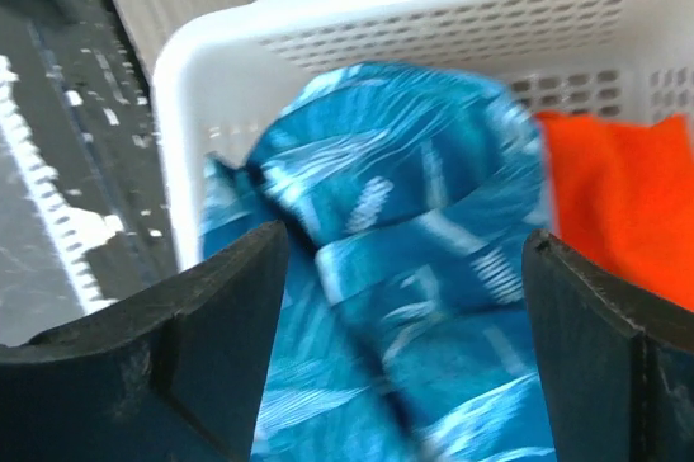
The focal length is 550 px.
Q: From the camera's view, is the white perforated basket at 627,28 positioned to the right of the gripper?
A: yes
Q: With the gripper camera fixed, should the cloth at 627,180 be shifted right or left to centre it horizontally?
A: left
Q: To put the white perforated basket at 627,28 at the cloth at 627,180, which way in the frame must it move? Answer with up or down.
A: down
